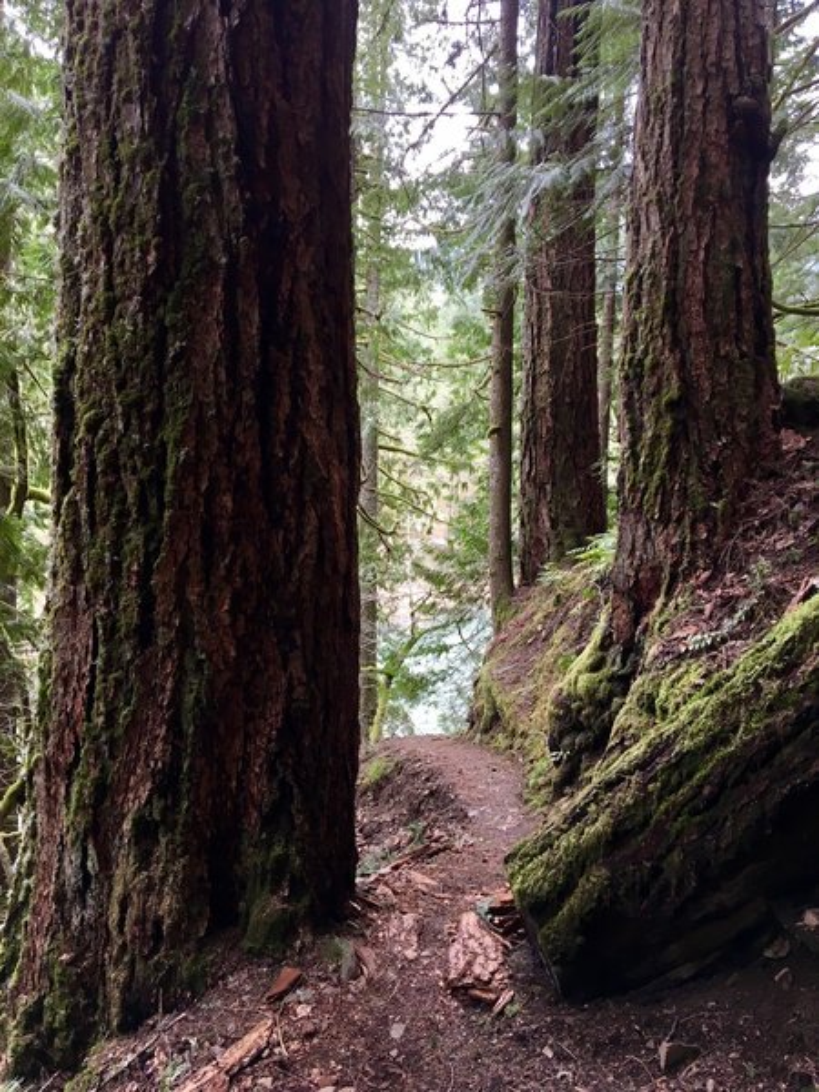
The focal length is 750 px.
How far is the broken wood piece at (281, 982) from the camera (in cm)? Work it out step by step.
Edges: (296, 967), (271, 1003)
True size ≈ 13.8 cm
Apparent size = √((296 − 271)² + (1003 − 967)²) = 44 px
Depth = focal length × true size / apparent size = 750 × 13.8 / 44 = 235.2 cm
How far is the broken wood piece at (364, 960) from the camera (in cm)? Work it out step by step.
Edges: (360, 943), (373, 978)
True size ≈ 12.4 cm
Apparent size = √((373 − 360)² + (978 − 943)²) = 37 px
Depth = focal length × true size / apparent size = 750 × 12.4 / 37 = 251.4 cm
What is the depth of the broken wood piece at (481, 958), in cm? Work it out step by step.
Edges: (475, 912), (475, 1000)
True size ≈ 30.1 cm
Apparent size = 1000 − 912 = 88 px
Depth = focal length × true size / apparent size = 750 × 30.1 / 88 = 256.5 cm
